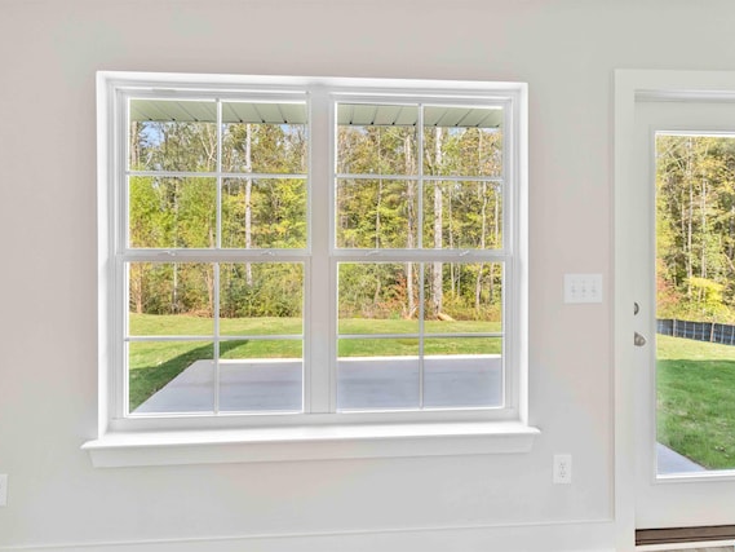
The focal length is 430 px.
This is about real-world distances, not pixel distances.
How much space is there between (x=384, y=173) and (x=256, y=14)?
2.74ft

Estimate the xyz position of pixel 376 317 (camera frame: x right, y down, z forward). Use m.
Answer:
(0.04, 0.19, 1.93)

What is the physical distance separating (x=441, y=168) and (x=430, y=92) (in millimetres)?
337

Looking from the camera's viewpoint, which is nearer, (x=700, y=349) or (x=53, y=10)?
(x=53, y=10)

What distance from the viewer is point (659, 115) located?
6.52ft

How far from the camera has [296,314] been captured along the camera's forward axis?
1894 mm

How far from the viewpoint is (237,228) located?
1.86 metres

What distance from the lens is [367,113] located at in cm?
192

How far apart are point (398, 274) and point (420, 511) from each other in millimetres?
1016

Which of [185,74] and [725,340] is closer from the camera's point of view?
[185,74]

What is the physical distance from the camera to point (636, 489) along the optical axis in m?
2.01

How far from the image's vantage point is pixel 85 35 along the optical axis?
169 cm

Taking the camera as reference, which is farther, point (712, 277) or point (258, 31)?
point (712, 277)

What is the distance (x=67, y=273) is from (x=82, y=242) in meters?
0.14

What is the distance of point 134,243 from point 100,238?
0.14 metres

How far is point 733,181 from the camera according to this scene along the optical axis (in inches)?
81.1

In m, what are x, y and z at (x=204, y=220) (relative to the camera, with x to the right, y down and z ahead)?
(-0.71, -0.24, 1.84)

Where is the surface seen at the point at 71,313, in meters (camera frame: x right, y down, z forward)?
(-1.20, 0.15, 1.69)

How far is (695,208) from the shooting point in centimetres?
204

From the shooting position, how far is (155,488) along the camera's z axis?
1.72 meters

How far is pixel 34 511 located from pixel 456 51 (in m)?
2.57
